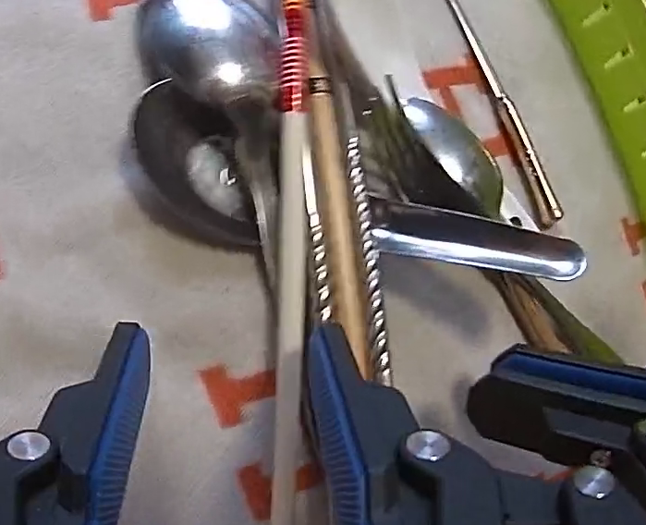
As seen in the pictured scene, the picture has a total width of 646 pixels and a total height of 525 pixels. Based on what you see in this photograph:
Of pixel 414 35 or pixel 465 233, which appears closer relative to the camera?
pixel 465 233

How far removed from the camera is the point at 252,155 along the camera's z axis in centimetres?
14.4

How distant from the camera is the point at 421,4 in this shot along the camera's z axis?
7.42 inches

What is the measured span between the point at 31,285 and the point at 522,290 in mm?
144

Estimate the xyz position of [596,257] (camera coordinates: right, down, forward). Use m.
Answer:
(0.104, 0.001, 0.198)

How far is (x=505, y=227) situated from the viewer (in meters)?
0.142

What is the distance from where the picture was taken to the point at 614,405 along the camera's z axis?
0.117 meters

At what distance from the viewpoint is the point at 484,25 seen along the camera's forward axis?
0.199 m

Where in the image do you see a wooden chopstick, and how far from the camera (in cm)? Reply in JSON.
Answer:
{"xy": [335, 204], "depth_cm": 14.5}

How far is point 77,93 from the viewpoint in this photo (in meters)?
0.138

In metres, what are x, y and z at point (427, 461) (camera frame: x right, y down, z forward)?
(0.016, 0.030, 0.081)

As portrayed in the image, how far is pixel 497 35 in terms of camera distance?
200mm

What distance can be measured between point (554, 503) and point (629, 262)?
159mm

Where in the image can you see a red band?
(294, 42)

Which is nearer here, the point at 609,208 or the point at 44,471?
the point at 44,471

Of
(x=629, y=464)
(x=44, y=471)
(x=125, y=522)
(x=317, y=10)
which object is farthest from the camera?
(x=317, y=10)

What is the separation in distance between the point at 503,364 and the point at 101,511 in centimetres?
10.5

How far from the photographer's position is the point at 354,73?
0.152 m

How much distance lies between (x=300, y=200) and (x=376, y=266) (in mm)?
26
